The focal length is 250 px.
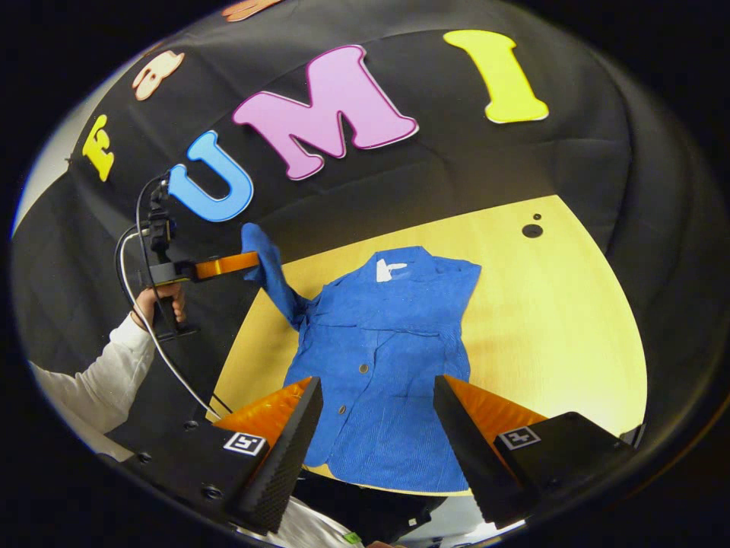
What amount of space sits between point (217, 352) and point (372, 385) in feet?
3.392

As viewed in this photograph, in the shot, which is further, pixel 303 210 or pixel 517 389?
pixel 303 210

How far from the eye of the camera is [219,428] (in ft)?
0.209

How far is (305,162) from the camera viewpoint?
1.729 feet

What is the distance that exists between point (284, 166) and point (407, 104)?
1.126ft

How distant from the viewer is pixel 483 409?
88 mm

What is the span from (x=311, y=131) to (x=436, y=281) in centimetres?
47.2

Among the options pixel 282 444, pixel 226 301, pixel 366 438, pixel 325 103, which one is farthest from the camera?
pixel 226 301

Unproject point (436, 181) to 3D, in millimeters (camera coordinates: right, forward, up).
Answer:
(180, 561, 266)

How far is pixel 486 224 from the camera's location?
586 mm

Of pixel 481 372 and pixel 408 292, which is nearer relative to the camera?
pixel 481 372

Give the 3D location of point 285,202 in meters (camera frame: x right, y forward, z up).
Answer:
(-0.229, 0.653, 0.238)

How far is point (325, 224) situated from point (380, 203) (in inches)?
7.61

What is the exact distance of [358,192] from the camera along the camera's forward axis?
0.614 metres

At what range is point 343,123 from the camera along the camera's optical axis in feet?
1.415

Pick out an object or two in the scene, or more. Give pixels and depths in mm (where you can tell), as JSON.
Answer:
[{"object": "garment", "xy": [390, 357], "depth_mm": 446}, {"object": "blue sleeve", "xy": [271, 277]}, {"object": "bench", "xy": [557, 319], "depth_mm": 328}]

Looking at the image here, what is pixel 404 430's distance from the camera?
32.0 centimetres

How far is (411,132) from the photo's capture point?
43.6 cm
